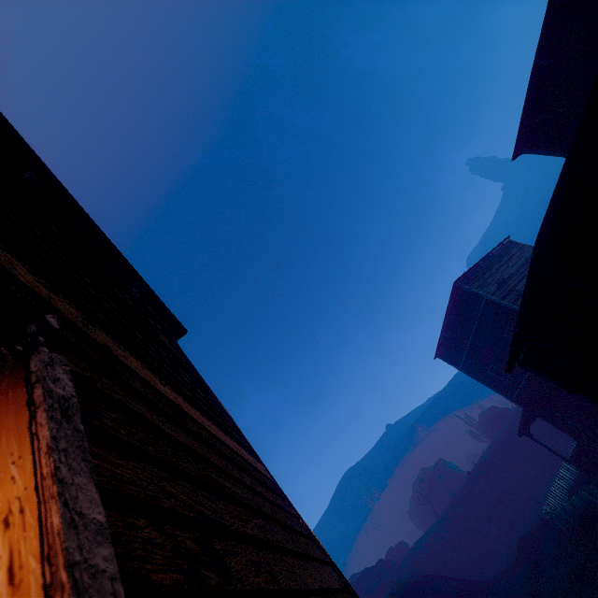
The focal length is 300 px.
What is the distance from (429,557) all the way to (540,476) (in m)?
14.3

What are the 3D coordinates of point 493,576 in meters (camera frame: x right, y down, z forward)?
(15.32, 21.79, 23.52)

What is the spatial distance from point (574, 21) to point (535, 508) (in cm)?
3531

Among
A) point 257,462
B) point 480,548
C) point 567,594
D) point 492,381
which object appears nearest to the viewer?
point 257,462

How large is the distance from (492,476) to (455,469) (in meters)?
12.5

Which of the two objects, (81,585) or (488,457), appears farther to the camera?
(488,457)

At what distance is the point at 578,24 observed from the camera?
8898 mm

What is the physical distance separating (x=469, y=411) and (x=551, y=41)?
7654cm

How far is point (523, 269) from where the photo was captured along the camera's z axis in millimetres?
21500

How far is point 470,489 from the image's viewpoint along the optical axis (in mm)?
34781

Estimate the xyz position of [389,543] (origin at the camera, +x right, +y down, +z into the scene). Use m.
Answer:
(18.56, 50.28, 61.53)

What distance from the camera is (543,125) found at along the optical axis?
11.0 meters

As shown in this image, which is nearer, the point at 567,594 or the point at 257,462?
the point at 257,462

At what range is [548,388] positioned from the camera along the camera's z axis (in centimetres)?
1747

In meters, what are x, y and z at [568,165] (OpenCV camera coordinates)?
(4.94, -2.44, 5.48)

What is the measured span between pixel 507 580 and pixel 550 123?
27698 millimetres

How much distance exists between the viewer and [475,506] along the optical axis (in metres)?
32.8

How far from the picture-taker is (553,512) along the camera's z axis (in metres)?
17.2

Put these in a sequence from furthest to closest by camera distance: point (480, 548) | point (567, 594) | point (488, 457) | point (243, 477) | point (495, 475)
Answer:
point (488, 457) → point (495, 475) → point (480, 548) → point (567, 594) → point (243, 477)

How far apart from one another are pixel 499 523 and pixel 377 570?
15245 mm

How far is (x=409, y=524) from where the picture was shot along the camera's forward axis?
5931cm

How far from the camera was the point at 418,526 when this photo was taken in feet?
154

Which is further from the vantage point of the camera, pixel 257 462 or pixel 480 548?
pixel 480 548
